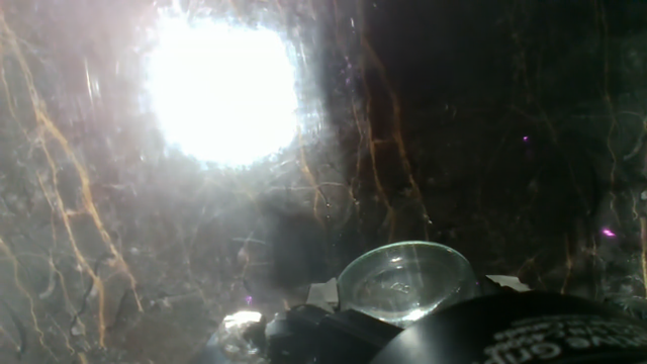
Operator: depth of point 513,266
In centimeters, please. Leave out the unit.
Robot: 23.8
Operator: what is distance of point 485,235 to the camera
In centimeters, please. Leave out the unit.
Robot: 23.3
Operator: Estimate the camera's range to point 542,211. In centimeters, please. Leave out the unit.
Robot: 23.1
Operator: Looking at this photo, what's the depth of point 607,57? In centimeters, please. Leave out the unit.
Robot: 21.4
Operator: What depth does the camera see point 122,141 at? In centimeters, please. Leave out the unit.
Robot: 20.8
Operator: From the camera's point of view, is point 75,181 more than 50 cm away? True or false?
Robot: False
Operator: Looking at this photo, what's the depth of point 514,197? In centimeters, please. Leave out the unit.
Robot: 22.8
